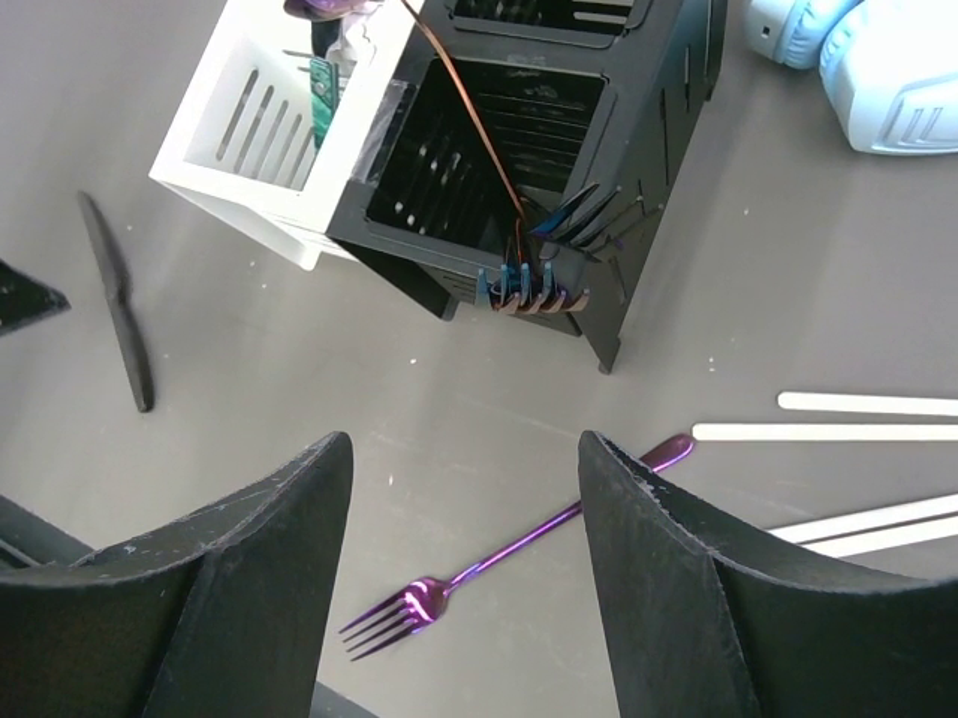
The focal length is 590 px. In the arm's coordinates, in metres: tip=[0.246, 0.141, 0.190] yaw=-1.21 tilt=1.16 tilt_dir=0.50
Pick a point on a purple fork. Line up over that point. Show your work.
Purple fork: pixel (413, 606)
Where the gripper would land: (573, 485)
Offset right in the image ≈ -0.090 m
Offset up in the image ≈ -0.064 m
Image right, in the arm's axes = (cos(yaw), sin(yaw)) = (cos(-1.21), sin(-1.21)) = (0.353, -0.936)
Image up, in the arm's axes = (-sin(yaw), cos(yaw)) = (0.936, 0.353)
Move = offset right × image right + offset up × image up = -0.090 × (0.353, -0.936) + (-0.064) × (0.936, 0.353) = (-0.092, 0.062) m
New position = tip + move = (0.246, 0.141) + (-0.092, 0.062) = (0.154, 0.203) m
Length of the move = √((-0.092)² + 0.062²) = 0.111 m
Already lined up (within 0.02 m)? 0.111 ≥ 0.02, so no
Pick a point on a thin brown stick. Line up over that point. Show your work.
Thin brown stick: pixel (424, 29)
Where the gripper would land: (573, 485)
Offset right in the image ≈ -0.028 m
Offset up in the image ≈ 0.167 m
Image right, in the arm's axes = (cos(yaw), sin(yaw)) = (cos(-1.21), sin(-1.21)) = (0.353, -0.936)
Image up, in the arm's axes = (-sin(yaw), cos(yaw)) = (0.936, 0.353)
Move = offset right × image right + offset up × image up = -0.028 × (0.353, -0.936) + 0.167 × (0.936, 0.353) = (0.146, 0.085) m
New position = tip + move = (0.246, 0.141) + (0.146, 0.085) = (0.392, 0.226) m
Length of the move = √(0.146² + 0.085²) = 0.169 m
Already lined up (within 0.02 m)? 0.169 ≥ 0.02, so no
